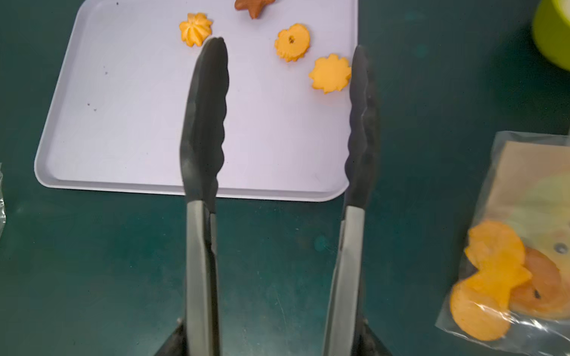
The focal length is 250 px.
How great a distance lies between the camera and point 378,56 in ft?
0.969

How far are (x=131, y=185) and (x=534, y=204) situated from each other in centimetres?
39.5

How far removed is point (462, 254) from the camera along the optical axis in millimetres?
230

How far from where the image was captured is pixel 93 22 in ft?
1.224

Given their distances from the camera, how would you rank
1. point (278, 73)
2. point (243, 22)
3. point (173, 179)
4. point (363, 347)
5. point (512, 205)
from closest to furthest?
1. point (363, 347)
2. point (512, 205)
3. point (173, 179)
4. point (278, 73)
5. point (243, 22)

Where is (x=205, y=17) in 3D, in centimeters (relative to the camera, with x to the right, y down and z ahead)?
(-10.5, -19.6, 33.8)

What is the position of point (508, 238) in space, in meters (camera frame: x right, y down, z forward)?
(0.177, 0.046, 0.213)

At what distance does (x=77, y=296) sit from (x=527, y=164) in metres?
0.464

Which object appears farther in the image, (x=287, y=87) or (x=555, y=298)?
(x=287, y=87)

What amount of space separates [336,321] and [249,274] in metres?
0.180

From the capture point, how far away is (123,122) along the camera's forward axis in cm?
31.5

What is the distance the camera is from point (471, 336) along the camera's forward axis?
0.211m

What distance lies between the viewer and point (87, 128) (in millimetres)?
320

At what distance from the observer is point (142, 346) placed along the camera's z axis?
0.238 m

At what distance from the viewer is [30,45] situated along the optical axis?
383 millimetres

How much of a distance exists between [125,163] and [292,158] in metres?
0.203

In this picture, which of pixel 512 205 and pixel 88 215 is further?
pixel 88 215
